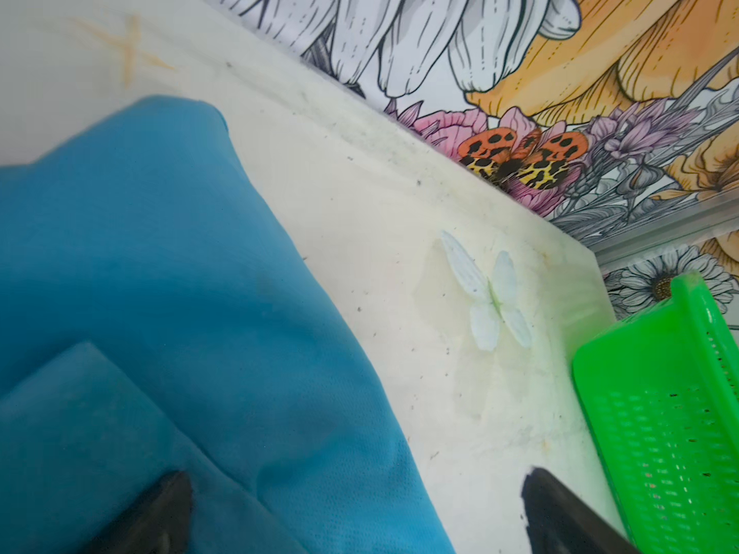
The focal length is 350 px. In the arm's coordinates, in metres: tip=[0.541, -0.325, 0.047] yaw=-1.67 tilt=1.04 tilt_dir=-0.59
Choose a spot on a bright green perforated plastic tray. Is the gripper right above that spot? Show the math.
Bright green perforated plastic tray: pixel (714, 506)
Where the gripper would land: (289, 483)
Error right in the image ≈ 0.286 m
Error up in the image ≈ -0.023 m
Image right, in the arm's axes = (cos(yaw), sin(yaw)) = (cos(-1.67), sin(-1.67)) = (-0.099, -0.995)
Image up, in the arm's axes = (-sin(yaw), cos(yaw)) = (0.995, -0.099)
Move = error right * image right + error up * image up = 0.286 * (-0.099, -0.995) + (-0.023) * (0.995, -0.099) = (-0.051, -0.282) m
Goal = tip + move = (0.541, -0.325) + (-0.051, -0.282) = (0.490, -0.607) m
Length of the move = sqrt((-0.051)^2 + (-0.282)^2) = 0.287 m
Lined up (within 0.02 m)? 0.287 >= 0.02, so no
